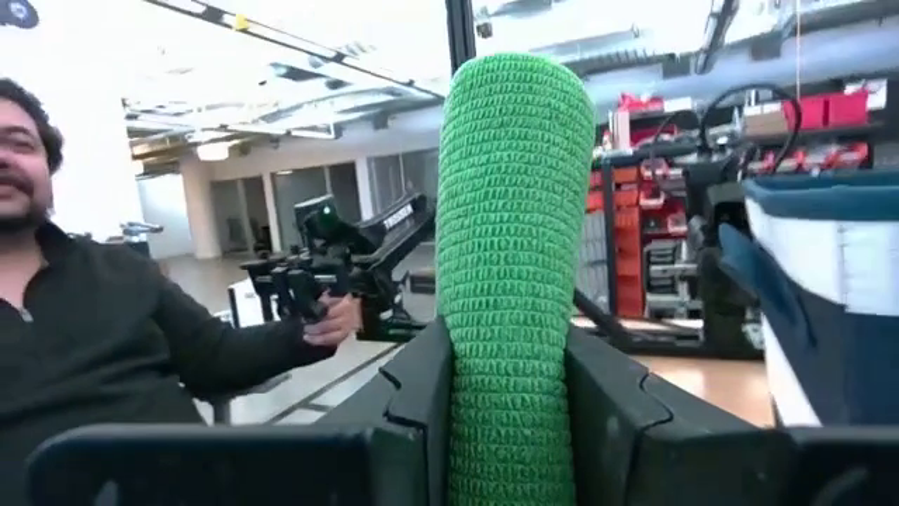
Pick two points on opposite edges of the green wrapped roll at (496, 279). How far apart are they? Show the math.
True size: about 2.9 cm
Edges: (435, 276), (573, 283)
Size in pixels = sqrt((573 - 435)^2 + (283 - 276)^2) = 138 px
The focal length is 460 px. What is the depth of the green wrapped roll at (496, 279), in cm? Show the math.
Distance = focal length * true size / size in pixels = 460 * 2.9 / 138 = 9.7 cm
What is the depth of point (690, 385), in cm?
57.1
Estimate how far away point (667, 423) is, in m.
0.057
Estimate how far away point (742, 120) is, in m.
1.976
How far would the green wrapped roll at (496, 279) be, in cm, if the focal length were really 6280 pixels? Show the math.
Distance = focal length * true size / size in pixels = 6280 * 2.9 / 138 = 132.0 cm
